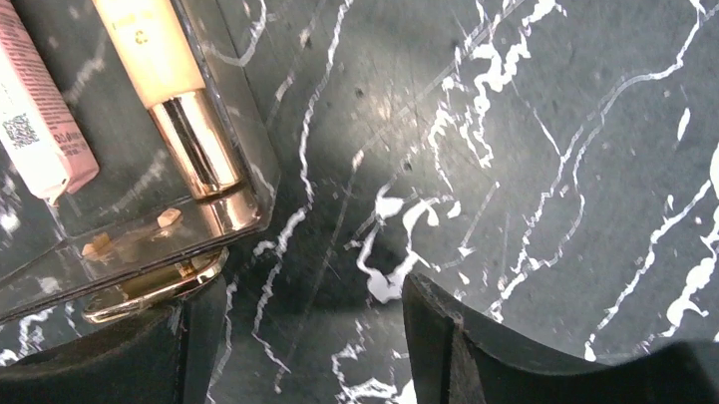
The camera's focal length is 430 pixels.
(1) Using column numbers that increase to the right, is the column of the slim pale-pink stick near column 11, row 87 the bigger number compared with the gold-capped cream tube near column 171, row 87?
Solution: no
(2) Suppose the image were accidentally flipped horizontally. Would the slim pale-pink stick near column 11, row 87 then show up to the left or right of the gold-capped cream tube near column 171, row 87?
Solution: right
